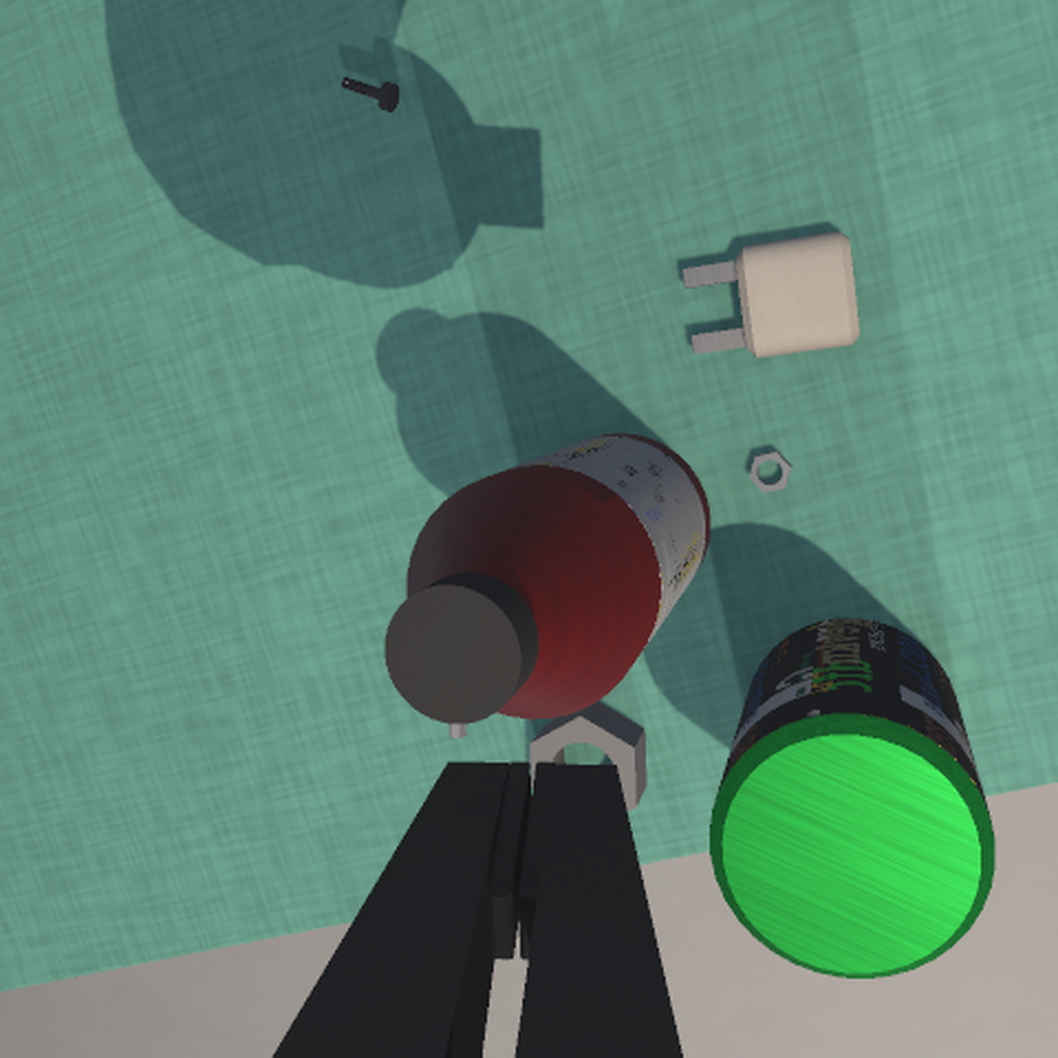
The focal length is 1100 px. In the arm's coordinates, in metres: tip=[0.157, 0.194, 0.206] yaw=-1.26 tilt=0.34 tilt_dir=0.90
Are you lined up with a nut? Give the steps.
Nut: at (770, 486)
Where the gripper would land: (751, 485)
Error right in the picture: about 0.007 m
Error up in the picture: about 0.002 m
Picture right, in the arm's axes = (cos(yaw), sin(yaw)) = (cos(-1.26), sin(-1.26)) = (0.306, -0.952)
Picture up, in the arm's axes = (-sin(yaw), cos(yaw)) = (0.952, 0.306)
Move = error right * picture right + error up * picture up = 0.007 * (0.306, -0.952) + 0.002 * (0.952, 0.306) = (0.004, -0.006) m
New position = tip + move = (0.157, 0.194) + (0.004, -0.006) = (0.161, 0.188) m
Distance to move = sqrt(0.004^2 + (-0.006)^2) = 0.007 m
Lined up (within 0.02 m)? 0.007 < 0.02, so yes
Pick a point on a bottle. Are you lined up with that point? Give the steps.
Bottle: at (547, 580)
Where the gripper would land: (751, 485)
Error right in the picture: about -0.033 m
Error up in the picture: about -0.004 m
Picture right, in the arm's axes = (cos(yaw), sin(yaw)) = (cos(-1.26), sin(-1.26)) = (0.306, -0.952)
Picture up, in the arm's axes = (-sin(yaw), cos(yaw)) = (0.952, 0.306)
Move = error right * picture right + error up * picture up = -0.033 * (0.306, -0.952) + (-0.004) * (0.952, 0.306) = (-0.014, 0.030) m
New position = tip + move = (0.157, 0.194) + (-0.014, 0.030) = (0.143, 0.224) m
Distance to move = sqrt((-0.014)^2 + 0.030^2) = 0.033 m
Lined up (within 0.02 m)? 0.033 >= 0.02, so no
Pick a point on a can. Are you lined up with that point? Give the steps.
Can: at (851, 805)
Where the gripper would land: (751, 485)
Error right in the picture: about 0.038 m
Error up in the picture: about -0.067 m
Picture right, in the arm's axes = (cos(yaw), sin(yaw)) = (cos(-1.26), sin(-1.26)) = (0.306, -0.952)
Picture up, in the arm's axes = (-sin(yaw), cos(yaw)) = (0.952, 0.306)
Move = error right * picture right + error up * picture up = 0.038 * (0.306, -0.952) + (-0.067) * (0.952, 0.306) = (-0.052, -0.057) m
New position = tip + move = (0.157, 0.194) + (-0.052, -0.057) = (0.105, 0.137) m
Distance to move = sqrt((-0.052)^2 + (-0.057)^2) = 0.077 m
Lined up (within 0.02 m)? 0.077 >= 0.02, so no
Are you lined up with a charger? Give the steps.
Charger: at (785, 296)
Where the gripper would land: (751, 485)
Error right in the picture: about 0.009 m
Error up in the picture: about 0.065 m
Picture right, in the arm's axes = (cos(yaw), sin(yaw)) = (cos(-1.26), sin(-1.26)) = (0.306, -0.952)
Picture up, in the arm's axes = (-sin(yaw), cos(yaw)) = (0.952, 0.306)
Move = error right * picture right + error up * picture up = 0.009 * (0.306, -0.952) + 0.065 * (0.952, 0.306) = (0.065, 0.011) m
New position = tip + move = (0.157, 0.194) + (0.065, 0.011) = (0.222, 0.205) m
Distance to move = sqrt(0.065^2 + 0.011^2) = 0.066 m
Lined up (within 0.02 m)? 0.066 >= 0.02, so no
